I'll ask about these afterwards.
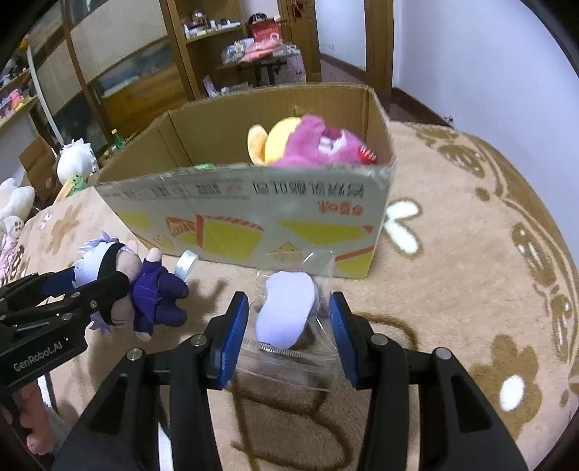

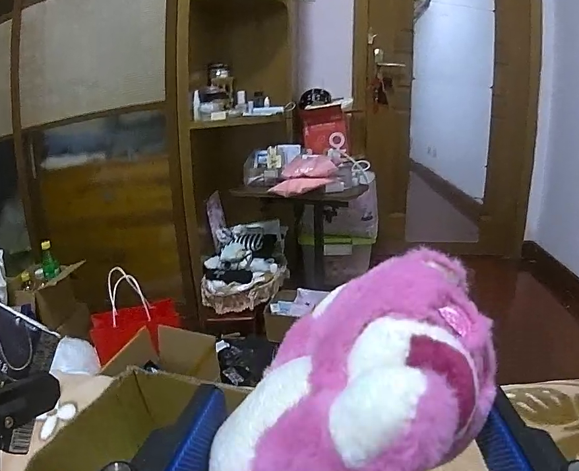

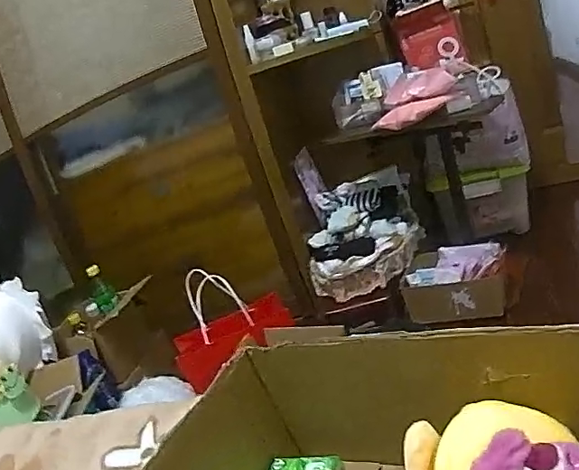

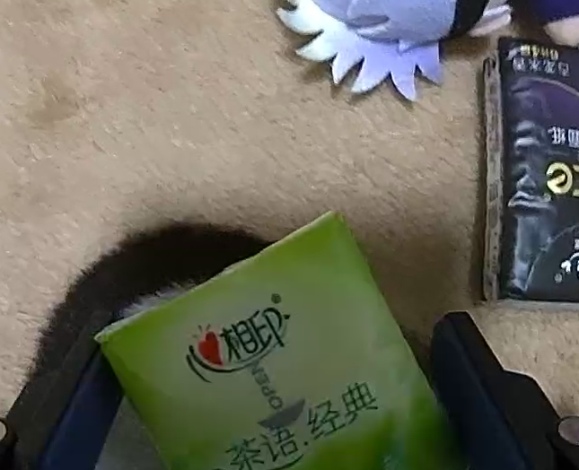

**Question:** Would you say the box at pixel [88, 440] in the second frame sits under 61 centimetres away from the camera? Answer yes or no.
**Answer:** Yes.

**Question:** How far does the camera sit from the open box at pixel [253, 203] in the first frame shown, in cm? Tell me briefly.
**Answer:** Estimated at 12.5 centimetres.

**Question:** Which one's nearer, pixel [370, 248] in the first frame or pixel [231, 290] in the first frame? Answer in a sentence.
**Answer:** Pixel [370, 248] in the first frame is in front.

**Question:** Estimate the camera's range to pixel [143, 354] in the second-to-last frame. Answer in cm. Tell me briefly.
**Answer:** Somewhere near 135.9 centimetres.

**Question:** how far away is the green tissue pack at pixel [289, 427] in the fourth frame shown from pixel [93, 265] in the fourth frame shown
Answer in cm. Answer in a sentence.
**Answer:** They're about 6.6 centimetres apart.

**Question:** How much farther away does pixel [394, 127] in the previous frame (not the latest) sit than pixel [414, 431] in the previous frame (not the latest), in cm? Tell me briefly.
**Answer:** Close to 88.4 centimetres.

